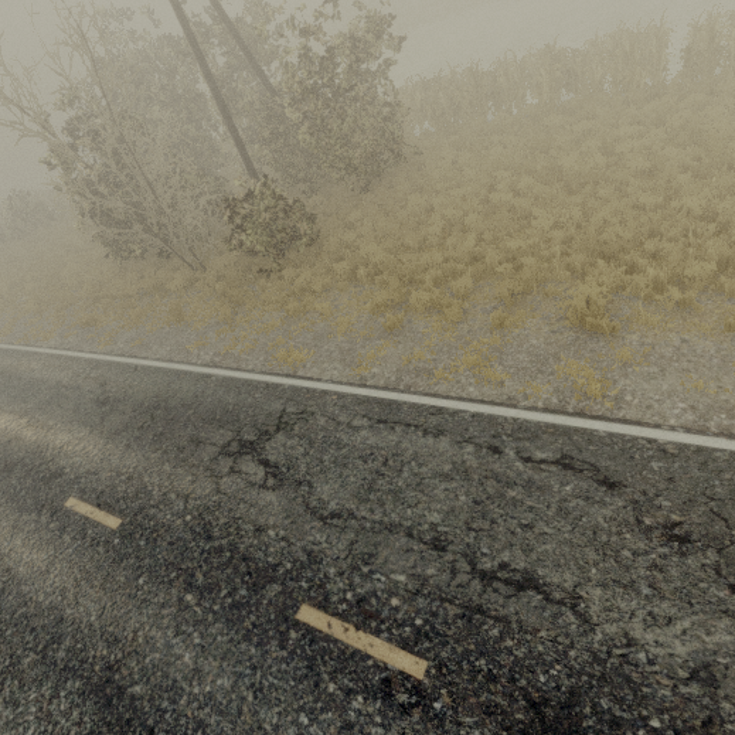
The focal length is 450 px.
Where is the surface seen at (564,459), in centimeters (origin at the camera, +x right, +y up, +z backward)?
(270, -123, -619)

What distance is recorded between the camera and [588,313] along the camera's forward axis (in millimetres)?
7738

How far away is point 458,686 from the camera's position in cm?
485

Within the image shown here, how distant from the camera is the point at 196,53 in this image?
41.8ft

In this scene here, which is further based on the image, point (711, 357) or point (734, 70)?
point (734, 70)

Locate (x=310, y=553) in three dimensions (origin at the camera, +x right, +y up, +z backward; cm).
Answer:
(-77, -255, -650)

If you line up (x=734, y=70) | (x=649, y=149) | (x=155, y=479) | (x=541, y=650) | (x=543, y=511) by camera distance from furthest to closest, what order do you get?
(x=734, y=70), (x=649, y=149), (x=155, y=479), (x=543, y=511), (x=541, y=650)

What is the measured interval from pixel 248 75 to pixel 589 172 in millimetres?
14753

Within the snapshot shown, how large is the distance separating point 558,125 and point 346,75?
6.92m

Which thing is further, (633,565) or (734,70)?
(734,70)

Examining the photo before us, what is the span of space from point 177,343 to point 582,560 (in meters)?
11.1

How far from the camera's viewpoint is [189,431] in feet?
30.8

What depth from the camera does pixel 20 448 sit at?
1110 centimetres

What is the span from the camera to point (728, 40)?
38.7 ft

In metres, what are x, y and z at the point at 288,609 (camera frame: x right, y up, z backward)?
(-1.00, -3.07, -6.05)

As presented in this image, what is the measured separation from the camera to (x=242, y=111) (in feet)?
59.5

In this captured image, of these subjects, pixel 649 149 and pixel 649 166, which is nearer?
pixel 649 166

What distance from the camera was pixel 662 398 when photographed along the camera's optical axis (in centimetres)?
650

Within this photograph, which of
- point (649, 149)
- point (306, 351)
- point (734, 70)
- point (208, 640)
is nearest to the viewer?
point (208, 640)

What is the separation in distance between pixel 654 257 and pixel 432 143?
10563 millimetres

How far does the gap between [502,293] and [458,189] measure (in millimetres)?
5669

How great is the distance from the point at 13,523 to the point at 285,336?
6425 mm
